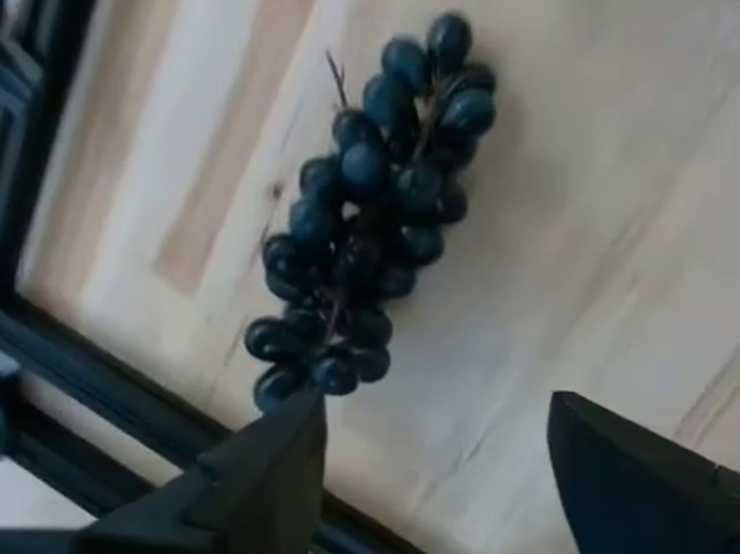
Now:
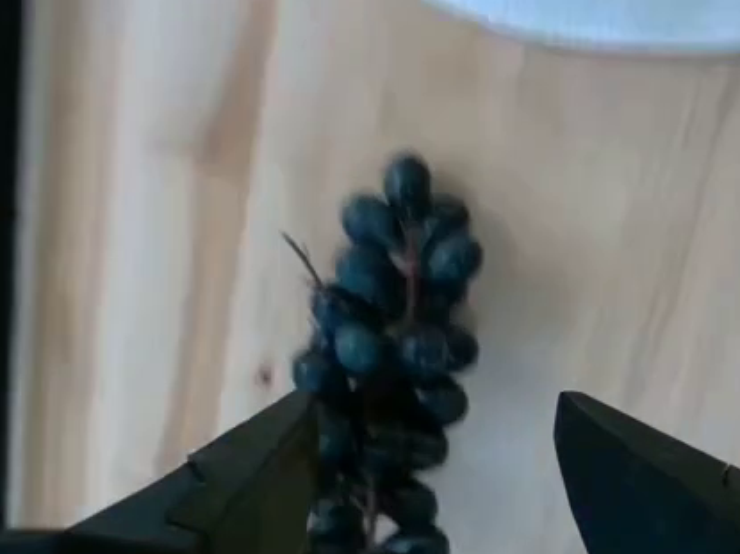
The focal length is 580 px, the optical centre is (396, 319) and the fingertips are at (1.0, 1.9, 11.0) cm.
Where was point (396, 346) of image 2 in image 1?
[396, 172]
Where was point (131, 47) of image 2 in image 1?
out of view
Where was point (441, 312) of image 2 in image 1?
[443, 163]
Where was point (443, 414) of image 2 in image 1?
[418, 252]
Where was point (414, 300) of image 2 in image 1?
[423, 145]
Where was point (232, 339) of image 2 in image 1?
[257, 150]
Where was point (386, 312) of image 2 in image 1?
[396, 150]
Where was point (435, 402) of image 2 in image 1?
[416, 240]
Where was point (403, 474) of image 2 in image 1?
[369, 296]
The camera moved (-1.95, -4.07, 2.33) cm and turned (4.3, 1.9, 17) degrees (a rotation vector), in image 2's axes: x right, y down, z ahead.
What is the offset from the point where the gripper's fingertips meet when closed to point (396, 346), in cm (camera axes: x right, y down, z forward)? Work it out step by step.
In image 1: (396, 172)
Lens distortion: small
With the camera's turn undone = (396, 172) rotated by (-4.3, -1.9, -17) degrees = (341, 226)
Parallax in y = 226 - 346 = -120 px
Pixels from centre = 226 - 319 = -93 px
Depth = (focal length * move down - pixels from centre * move ahead) / parallax = (580 * (-4.07) - (-93) * 2.33) / (-120) = (-2360.6 - (-216.69)) / (-120) = -2143.91 / (-120) = 17.9 cm
Right of the camera = (x - centre x) * depth / focal length = (396 - 396) * 17.9 / 580 = 0.0 cm
Down from the camera = (y - centre y) * depth / focal length = (346 - 319) * 17.9 / 580 = 0.8 cm
Offset = (right, down, depth) - fingertips = (0.0, 0.8, 17.9) - (1.0, 1.9, 11.0) = (-1.0, -1.1, 6.9) cm
Between the fingers? no
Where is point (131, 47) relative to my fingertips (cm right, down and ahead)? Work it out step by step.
In image 1: out of view, so can't triangulate
Depth by eye ≈ 21.1 cm
Right of the camera ≈ -9.8 cm
Down from the camera ≈ -10.0 cm
Offset = (right, down, depth) - fingertips = (-9.8, -10.0, 21.1) - (1.0, 1.9, 11.0) = (-10.8, -11.9, 10.1) cm
Between the fingers? no
